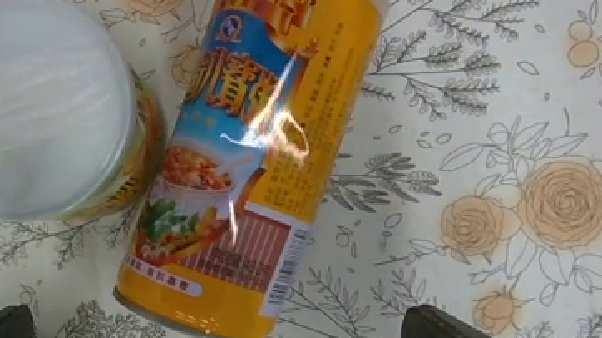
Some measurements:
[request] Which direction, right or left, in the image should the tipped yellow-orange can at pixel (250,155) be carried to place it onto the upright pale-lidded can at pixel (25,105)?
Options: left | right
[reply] left
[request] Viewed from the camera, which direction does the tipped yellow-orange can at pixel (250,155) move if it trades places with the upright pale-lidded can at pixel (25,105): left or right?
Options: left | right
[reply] left
